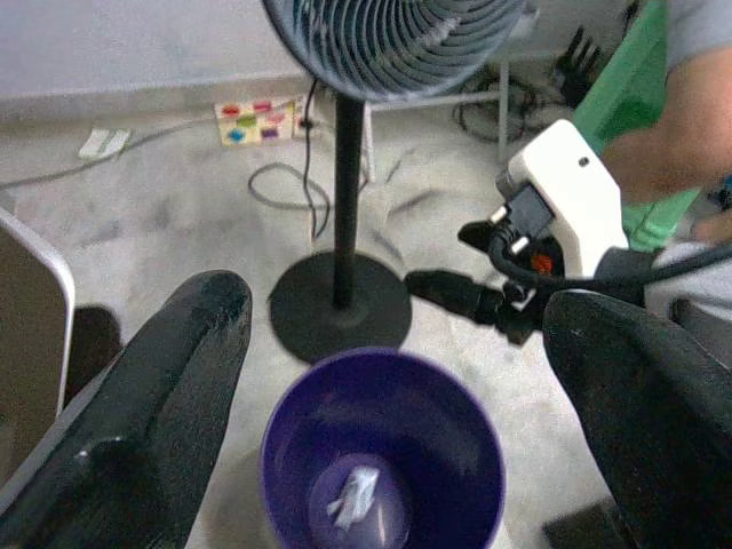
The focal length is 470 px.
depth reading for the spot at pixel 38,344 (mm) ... 291
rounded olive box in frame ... no
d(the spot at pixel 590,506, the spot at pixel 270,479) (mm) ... 561
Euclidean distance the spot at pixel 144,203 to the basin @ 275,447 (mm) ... 729
